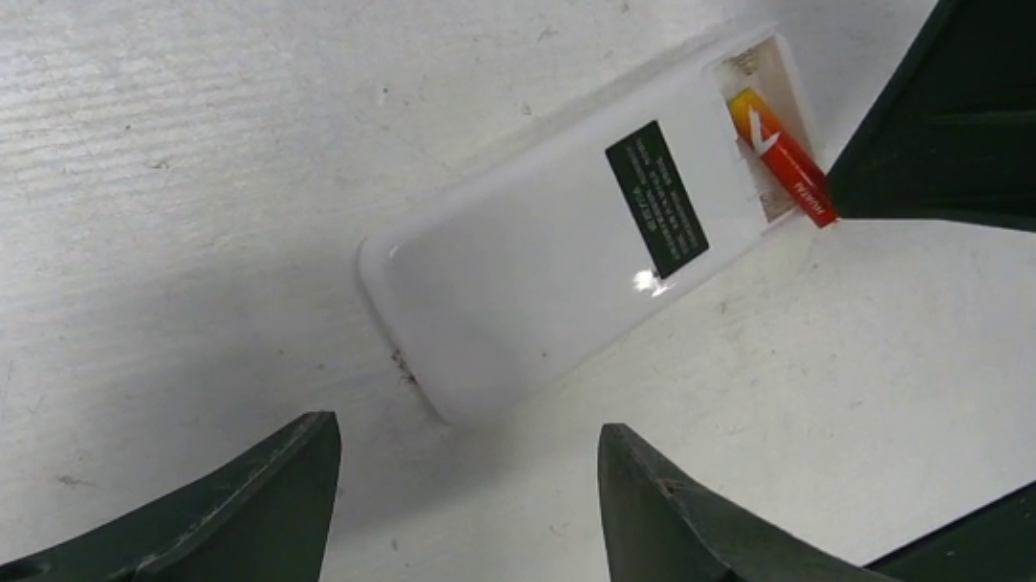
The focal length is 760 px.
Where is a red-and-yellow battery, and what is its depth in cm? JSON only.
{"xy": [759, 129], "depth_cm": 20.3}
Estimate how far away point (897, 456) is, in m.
0.262
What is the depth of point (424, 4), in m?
0.178
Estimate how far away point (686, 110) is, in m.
0.190
